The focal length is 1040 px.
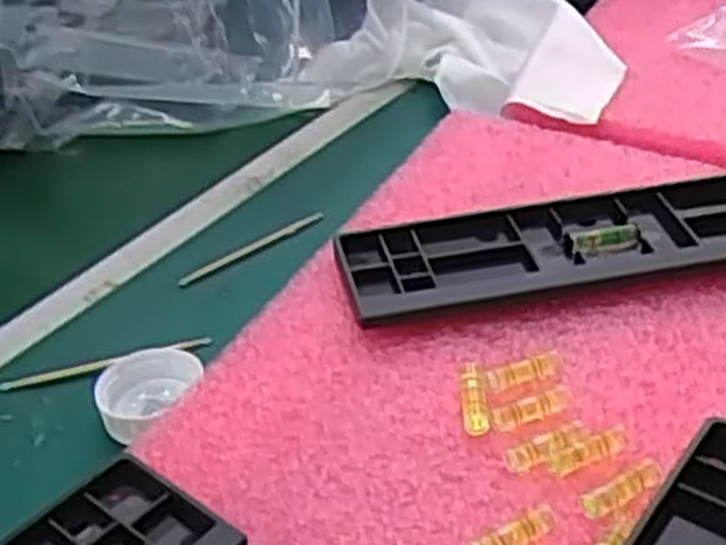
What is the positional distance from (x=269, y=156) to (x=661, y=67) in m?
0.161

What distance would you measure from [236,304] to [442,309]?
8.1 cm

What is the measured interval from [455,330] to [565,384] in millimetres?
36

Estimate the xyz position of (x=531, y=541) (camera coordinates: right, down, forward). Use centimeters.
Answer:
(3.7, 5.9, 23.1)

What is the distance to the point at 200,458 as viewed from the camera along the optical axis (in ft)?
0.845

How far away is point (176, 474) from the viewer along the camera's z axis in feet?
0.830

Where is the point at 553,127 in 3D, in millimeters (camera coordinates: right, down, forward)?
(70, -53, 386)

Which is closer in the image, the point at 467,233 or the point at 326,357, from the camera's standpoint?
the point at 326,357

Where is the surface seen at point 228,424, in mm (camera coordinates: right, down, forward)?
(-35, 39, 267)

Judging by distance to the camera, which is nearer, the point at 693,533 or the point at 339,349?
the point at 693,533

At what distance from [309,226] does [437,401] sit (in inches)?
4.73

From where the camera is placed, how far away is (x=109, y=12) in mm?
508

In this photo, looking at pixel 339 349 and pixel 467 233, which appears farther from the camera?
pixel 467 233

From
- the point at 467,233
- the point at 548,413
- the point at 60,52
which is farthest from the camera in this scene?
the point at 60,52

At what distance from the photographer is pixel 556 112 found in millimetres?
392

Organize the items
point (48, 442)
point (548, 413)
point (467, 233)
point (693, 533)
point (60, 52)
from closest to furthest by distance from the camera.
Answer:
point (693, 533) → point (548, 413) → point (48, 442) → point (467, 233) → point (60, 52)

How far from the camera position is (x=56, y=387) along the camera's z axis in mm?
306

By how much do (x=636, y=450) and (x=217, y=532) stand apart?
0.337 feet

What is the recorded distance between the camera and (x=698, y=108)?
393 mm

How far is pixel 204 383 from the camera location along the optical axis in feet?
0.916

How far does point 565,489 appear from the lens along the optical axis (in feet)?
0.801

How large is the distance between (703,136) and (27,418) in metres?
0.250

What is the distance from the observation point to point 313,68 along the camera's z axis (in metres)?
0.488
